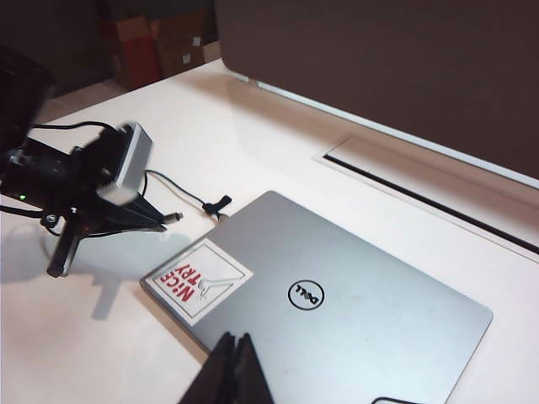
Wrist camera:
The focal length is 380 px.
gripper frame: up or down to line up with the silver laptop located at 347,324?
down

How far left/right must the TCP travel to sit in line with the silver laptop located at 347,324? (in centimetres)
right by 8.0 cm

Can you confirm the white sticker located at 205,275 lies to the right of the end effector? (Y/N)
N

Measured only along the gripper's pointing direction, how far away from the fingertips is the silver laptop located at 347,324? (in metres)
approximately 0.211 m

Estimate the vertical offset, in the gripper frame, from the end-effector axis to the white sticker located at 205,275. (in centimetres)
down by 22.9 cm

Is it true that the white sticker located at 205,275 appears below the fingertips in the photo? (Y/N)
N

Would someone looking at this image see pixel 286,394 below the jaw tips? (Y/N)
Y

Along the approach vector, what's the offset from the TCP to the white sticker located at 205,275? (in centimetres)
approximately 27.5 cm

